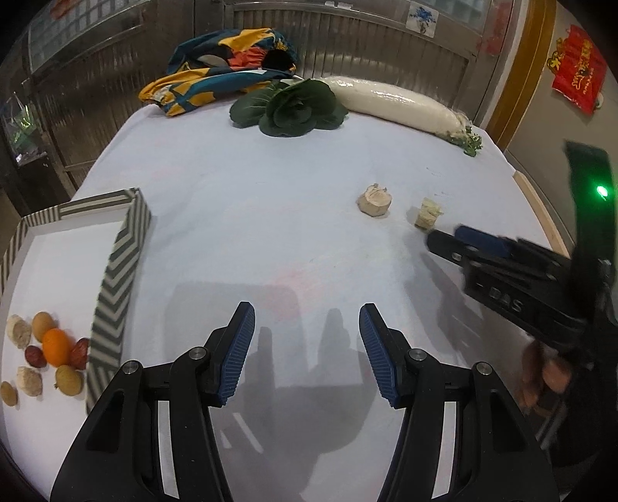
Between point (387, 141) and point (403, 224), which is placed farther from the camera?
point (387, 141)

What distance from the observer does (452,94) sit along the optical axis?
463mm

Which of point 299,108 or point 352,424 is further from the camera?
point 299,108

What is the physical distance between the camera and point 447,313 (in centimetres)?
16.6

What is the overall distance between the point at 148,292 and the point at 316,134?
0.278 m

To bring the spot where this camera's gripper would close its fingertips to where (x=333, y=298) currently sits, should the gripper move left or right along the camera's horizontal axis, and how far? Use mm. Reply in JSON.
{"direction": "right", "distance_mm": 20}

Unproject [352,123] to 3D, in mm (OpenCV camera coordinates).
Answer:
(73, -204, 335)

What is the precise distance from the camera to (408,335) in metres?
0.154

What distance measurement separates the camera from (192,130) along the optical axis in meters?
0.291

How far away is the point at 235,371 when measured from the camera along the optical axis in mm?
82

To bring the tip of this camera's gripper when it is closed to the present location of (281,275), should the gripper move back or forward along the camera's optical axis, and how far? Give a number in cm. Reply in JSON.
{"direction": "forward", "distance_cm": 4.2}

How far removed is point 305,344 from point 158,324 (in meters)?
0.104

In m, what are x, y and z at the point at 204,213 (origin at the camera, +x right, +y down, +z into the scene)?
(-0.091, -0.035, 0.200)

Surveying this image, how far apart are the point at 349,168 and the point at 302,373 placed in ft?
0.717

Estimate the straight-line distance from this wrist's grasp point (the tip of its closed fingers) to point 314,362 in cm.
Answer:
3.7

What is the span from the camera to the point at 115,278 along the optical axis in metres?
0.126

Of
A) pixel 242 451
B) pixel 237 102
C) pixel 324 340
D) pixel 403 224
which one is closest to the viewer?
pixel 242 451

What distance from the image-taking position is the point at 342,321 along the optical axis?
157 mm

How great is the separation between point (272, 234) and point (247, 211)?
0.035 metres

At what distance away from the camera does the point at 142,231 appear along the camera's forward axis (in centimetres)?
17.2

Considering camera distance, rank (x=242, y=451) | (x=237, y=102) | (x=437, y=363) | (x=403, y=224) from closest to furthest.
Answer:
(x=437, y=363), (x=242, y=451), (x=403, y=224), (x=237, y=102)

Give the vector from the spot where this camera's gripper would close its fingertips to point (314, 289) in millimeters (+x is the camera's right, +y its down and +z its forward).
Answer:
(6, -8, 39)

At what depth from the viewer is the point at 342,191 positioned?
9.18 inches

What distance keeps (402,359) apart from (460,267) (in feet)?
0.547

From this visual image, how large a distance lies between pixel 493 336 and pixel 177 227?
11.82 inches

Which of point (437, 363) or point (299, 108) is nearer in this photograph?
point (437, 363)

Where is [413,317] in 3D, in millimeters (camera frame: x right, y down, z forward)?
(81, 50, 163)
